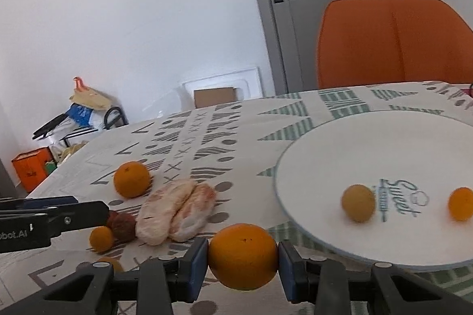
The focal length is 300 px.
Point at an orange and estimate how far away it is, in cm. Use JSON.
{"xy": [242, 256], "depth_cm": 12.1}
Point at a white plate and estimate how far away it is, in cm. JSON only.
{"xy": [317, 164], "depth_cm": 26.0}
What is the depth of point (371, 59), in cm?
65.1
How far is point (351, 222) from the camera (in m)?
0.213
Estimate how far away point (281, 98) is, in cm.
49.4
